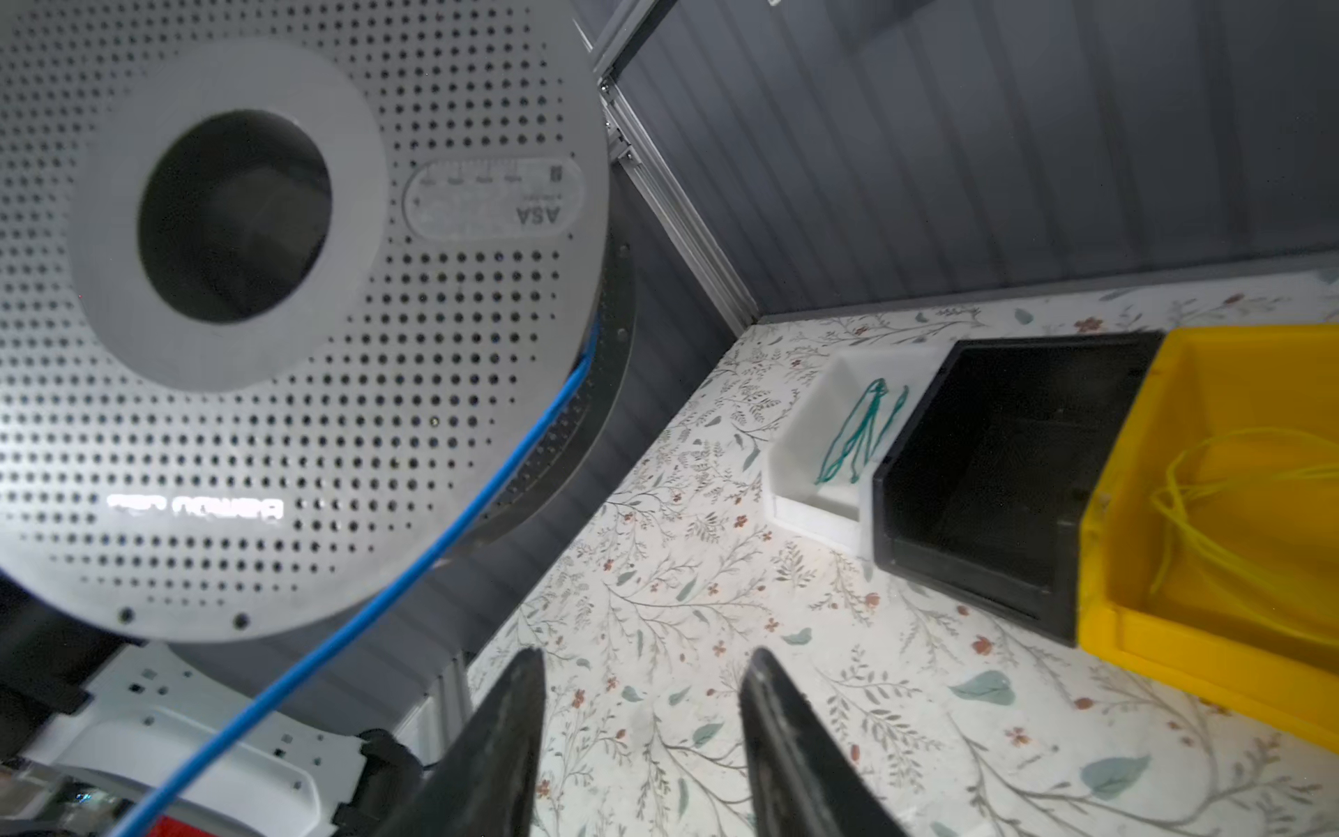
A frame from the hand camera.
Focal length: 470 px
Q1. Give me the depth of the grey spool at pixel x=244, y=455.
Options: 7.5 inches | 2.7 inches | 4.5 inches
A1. 4.5 inches

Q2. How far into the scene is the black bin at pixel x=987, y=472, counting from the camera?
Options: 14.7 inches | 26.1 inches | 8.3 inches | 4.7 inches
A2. 14.7 inches

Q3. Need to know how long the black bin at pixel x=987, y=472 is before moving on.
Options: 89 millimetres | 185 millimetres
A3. 185 millimetres

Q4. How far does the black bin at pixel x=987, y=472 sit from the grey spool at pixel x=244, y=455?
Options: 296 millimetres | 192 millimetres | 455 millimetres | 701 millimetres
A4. 455 millimetres

